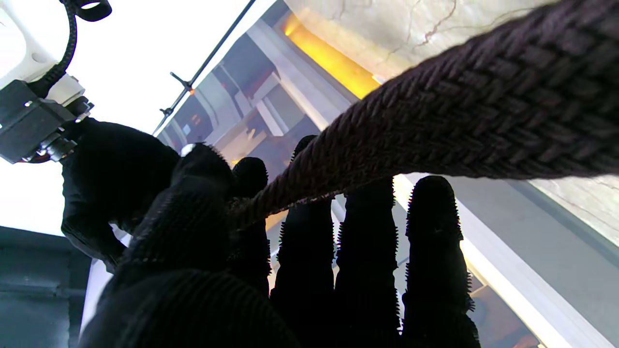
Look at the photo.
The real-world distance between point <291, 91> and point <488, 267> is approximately 0.618 metres.
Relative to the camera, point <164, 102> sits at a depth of 1.050 metres.
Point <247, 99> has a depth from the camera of 0.867 metres.
